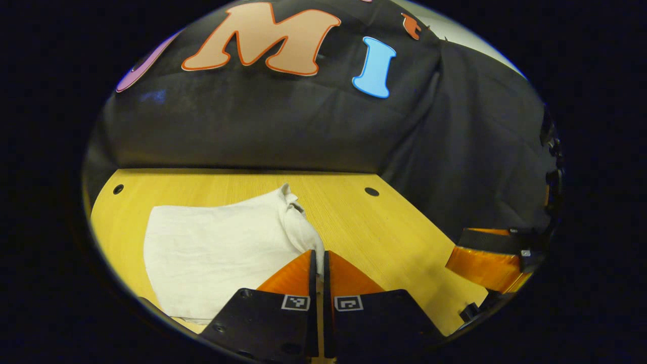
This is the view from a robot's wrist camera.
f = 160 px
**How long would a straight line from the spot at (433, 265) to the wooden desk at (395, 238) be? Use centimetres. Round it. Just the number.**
15

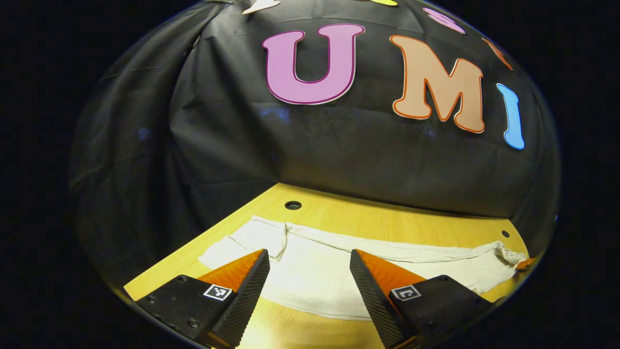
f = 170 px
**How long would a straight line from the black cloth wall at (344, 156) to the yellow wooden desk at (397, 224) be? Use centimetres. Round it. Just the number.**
27

